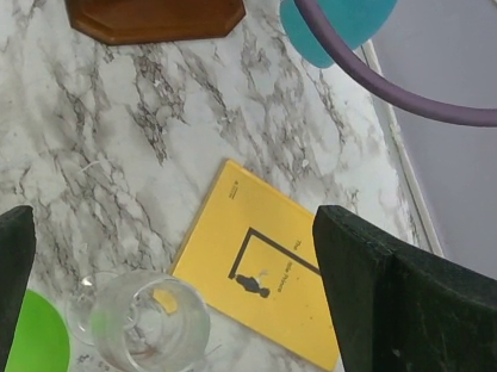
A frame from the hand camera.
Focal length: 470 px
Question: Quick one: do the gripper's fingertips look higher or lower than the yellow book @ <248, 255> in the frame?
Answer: higher

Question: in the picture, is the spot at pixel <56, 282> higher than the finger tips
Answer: no

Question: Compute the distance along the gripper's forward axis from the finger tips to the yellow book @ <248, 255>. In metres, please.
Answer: 0.154 m

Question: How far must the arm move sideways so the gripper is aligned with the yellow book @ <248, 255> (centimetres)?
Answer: 6.4 cm to the right

